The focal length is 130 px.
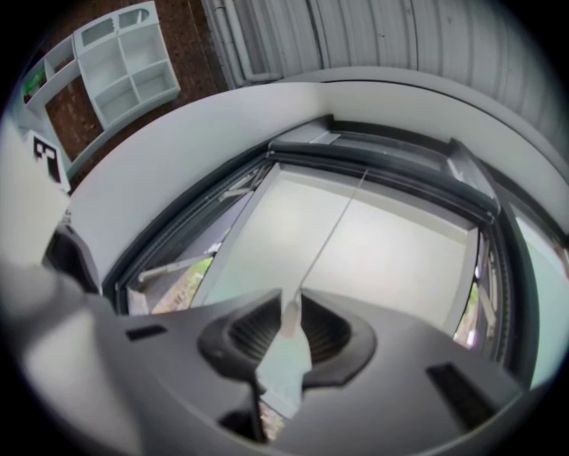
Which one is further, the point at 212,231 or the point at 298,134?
the point at 298,134

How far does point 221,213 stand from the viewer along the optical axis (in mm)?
509

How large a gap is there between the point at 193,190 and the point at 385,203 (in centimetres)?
63.9

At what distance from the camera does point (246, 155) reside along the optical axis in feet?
1.618

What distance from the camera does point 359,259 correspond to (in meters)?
0.351

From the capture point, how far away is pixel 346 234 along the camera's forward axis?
394 mm

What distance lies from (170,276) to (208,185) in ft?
1.307

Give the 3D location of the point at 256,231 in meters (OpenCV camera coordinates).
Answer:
(-0.122, 0.024, 0.527)

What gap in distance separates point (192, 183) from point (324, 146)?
476 mm

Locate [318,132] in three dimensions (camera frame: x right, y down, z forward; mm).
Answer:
(219, -639, 804)

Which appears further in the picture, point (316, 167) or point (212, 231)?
point (212, 231)

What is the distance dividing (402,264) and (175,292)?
8.098ft

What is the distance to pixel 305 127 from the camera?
0.683 metres

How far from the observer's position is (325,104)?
2.646ft

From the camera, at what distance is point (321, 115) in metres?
0.823

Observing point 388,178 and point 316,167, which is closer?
point 388,178

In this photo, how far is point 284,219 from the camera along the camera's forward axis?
1.644 feet
